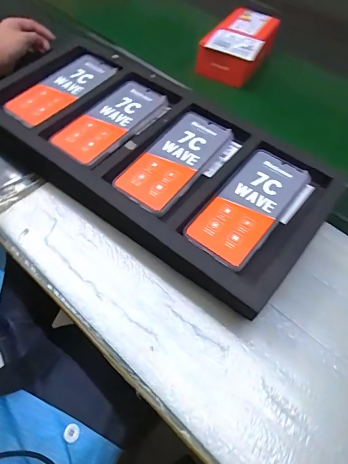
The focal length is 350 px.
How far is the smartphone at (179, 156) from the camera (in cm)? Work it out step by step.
Edges: (211, 122), (134, 201)
Physical size parallel to the image plane ≈ 14.1 cm
Apparent size = √((211 − 134)² + (201 − 122)²) = 110 px
Distance from the camera = focal length × physical size / apparent size = 350 × 14.1 / 110 = 44.9 cm
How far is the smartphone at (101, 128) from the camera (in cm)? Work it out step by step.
Edges: (65, 153), (154, 91)
Physical size parallel to the image plane ≈ 15.1 cm
Apparent size = √((154 − 65)² + (153 − 91)²) = 108 px
Distance from the camera = focal length × physical size / apparent size = 350 × 15.1 / 108 = 48.9 cm
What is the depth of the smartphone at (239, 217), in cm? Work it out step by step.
Edges: (287, 162), (209, 253)
Physical size parallel to the image plane ≈ 14.1 cm
Apparent size = √((287 − 209)² + (253 − 162)²) = 120 px
Distance from the camera = focal length × physical size / apparent size = 350 × 14.1 / 120 = 41.1 cm
